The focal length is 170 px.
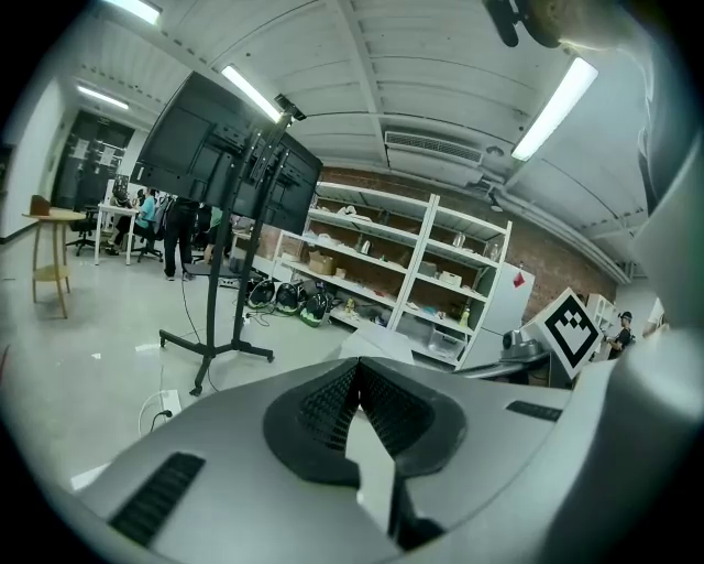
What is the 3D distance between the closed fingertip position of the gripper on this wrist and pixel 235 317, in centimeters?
120.1

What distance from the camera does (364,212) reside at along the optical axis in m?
2.688

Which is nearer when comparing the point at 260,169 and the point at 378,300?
the point at 260,169

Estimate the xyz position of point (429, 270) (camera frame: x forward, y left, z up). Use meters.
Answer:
(2.136, -1.028, 0.128)

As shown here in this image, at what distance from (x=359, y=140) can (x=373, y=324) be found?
2891 millimetres

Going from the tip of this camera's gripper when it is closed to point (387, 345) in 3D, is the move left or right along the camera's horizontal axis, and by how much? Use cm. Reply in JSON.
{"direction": "right", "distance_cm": 27.1}

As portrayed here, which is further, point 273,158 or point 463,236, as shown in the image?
point 463,236

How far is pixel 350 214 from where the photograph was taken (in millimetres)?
2218

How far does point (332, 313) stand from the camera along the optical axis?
7.153ft

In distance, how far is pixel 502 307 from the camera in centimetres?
159.5

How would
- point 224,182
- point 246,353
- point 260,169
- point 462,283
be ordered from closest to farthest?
point 224,182 → point 260,169 → point 246,353 → point 462,283

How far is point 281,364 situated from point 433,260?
7.802ft

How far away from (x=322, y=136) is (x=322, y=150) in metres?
0.465

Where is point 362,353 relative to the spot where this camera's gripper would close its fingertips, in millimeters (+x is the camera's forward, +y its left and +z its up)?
(893, -47, -412)

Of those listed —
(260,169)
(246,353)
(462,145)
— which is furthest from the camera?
(462,145)

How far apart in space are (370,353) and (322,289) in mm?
1276

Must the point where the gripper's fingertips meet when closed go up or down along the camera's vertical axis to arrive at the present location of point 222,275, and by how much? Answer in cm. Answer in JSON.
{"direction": "up", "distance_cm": 7.7}

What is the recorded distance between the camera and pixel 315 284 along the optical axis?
2276mm

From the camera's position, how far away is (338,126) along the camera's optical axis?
206.3 centimetres

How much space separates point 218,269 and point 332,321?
1.786 meters

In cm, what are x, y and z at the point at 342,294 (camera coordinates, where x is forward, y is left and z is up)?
(276.7, 18.7, -24.9)

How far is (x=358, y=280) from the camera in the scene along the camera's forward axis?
2.768 metres

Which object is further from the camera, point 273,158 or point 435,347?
point 435,347

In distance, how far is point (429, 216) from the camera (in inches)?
70.77

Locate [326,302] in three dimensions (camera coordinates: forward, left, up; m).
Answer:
(2.037, 0.345, -0.281)

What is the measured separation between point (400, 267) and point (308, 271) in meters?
1.244

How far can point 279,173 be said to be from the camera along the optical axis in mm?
895
